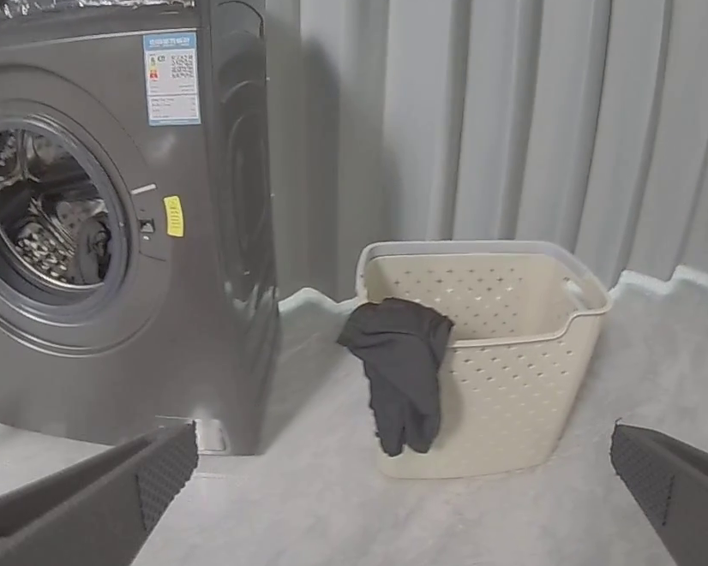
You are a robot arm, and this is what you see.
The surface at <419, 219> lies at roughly 46 inches from the camera.
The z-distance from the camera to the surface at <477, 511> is 28 inches.
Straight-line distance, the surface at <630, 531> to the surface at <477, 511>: 10 inches.
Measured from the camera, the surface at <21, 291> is 26 inches away.
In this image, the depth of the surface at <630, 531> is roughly 25 inches.
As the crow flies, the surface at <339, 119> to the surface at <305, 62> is 7 inches.
